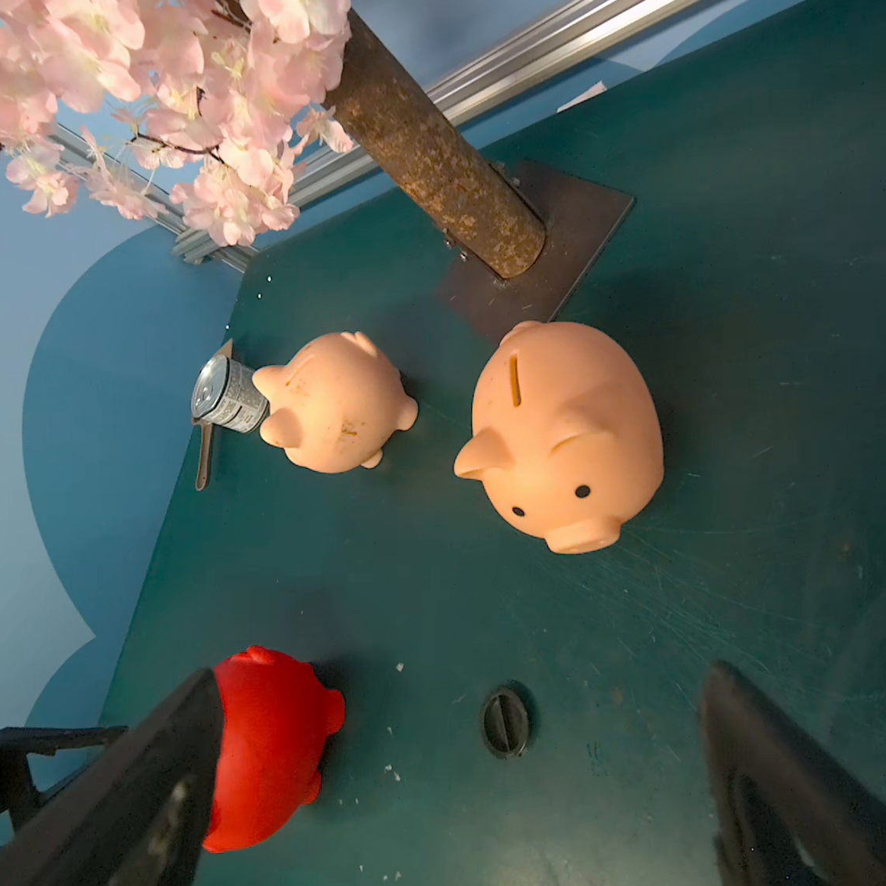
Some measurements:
What is the distance between the camera and the pink pig @ 565,448? Answer in a sentence. -> Measured from the camera, the pink pig @ 565,448 is 0.251 m away.
Determine whether the gripper is lined up with the pink pig @ 565,448 to a tolerance of 0.05 m. -> No.
Tell me the along-axis distance from the gripper's tips to the dark base plate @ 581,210. Answer in a sentence. -> The dark base plate lies ahead of the gripper tips, along the gripper axis, by 0.388 m.
from the fingertips, is the red piggy bank under 0.2 m away -> No.
In end-effector terms, how much left/right and up/down until the tool tip points at the dark base plate? Answer in a sentence. -> The in-plane displacement between the gripper axis and the dark base plate amounts to 0.106 m right and 0.032 m up.
